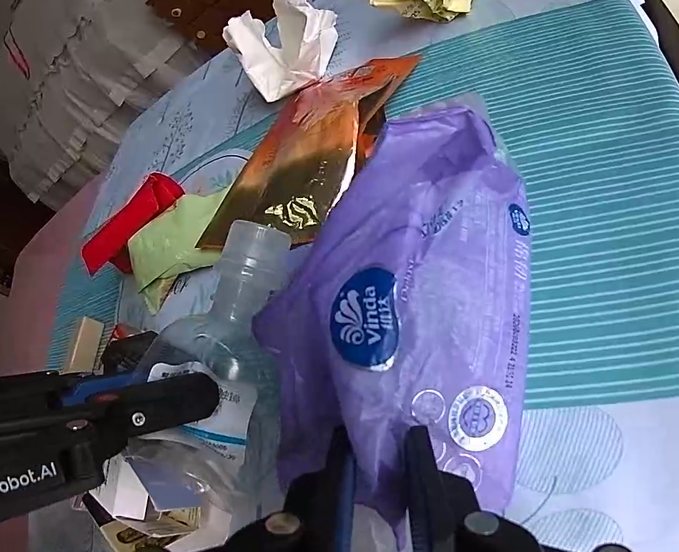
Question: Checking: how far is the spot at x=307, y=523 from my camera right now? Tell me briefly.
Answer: Roughly 0.075 m.

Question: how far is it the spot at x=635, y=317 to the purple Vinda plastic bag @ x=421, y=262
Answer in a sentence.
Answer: I get 0.086 m.

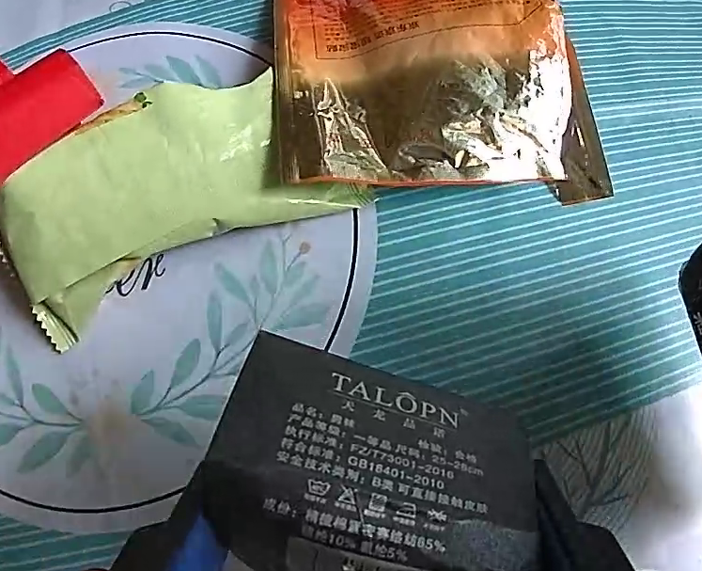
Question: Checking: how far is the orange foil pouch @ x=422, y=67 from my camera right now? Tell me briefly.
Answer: Roughly 0.194 m.

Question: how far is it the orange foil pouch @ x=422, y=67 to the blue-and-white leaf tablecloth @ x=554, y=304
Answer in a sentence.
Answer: I get 0.095 m.

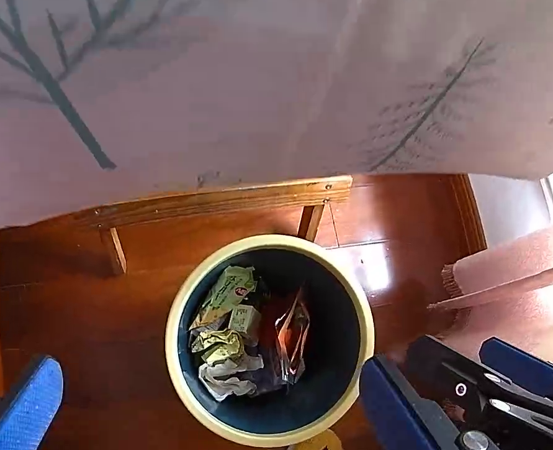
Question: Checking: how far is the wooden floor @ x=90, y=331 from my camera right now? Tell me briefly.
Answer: Roughly 0.582 m.

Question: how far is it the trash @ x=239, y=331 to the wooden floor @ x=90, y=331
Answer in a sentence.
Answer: I get 0.277 m.

